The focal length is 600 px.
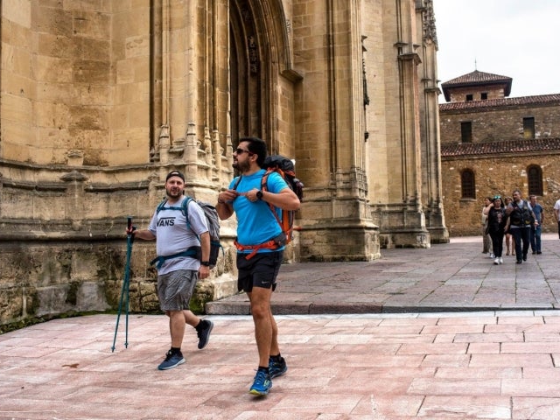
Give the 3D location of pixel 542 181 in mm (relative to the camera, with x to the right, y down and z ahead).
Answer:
(19297, -2094, 44031)

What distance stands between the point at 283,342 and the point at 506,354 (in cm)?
200

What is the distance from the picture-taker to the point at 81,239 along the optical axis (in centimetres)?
804

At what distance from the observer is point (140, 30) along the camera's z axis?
342 inches

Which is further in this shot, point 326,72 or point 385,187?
point 385,187

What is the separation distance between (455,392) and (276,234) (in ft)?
5.11

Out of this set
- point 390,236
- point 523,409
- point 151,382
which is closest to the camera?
point 523,409

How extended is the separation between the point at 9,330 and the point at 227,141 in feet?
13.5

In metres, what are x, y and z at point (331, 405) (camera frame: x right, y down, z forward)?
(0.31, 1.18, 3.62)

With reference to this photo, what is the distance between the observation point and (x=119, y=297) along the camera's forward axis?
314 inches

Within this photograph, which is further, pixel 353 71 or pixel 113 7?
pixel 353 71

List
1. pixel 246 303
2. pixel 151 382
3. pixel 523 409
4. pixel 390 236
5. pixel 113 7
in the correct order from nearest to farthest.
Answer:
pixel 523 409
pixel 151 382
pixel 246 303
pixel 113 7
pixel 390 236

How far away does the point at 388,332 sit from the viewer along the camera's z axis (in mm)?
5749

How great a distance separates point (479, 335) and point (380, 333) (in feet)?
3.00

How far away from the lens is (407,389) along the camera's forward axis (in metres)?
3.85

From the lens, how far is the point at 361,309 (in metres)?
7.03

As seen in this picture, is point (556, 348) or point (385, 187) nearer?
point (556, 348)

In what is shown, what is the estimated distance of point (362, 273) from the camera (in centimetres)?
1115

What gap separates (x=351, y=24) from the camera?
15.3 m

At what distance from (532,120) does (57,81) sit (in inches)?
1984

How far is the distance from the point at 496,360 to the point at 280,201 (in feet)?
6.67

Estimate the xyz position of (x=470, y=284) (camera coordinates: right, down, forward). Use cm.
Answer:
(279, 110, 879)

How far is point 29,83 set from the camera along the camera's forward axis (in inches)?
316
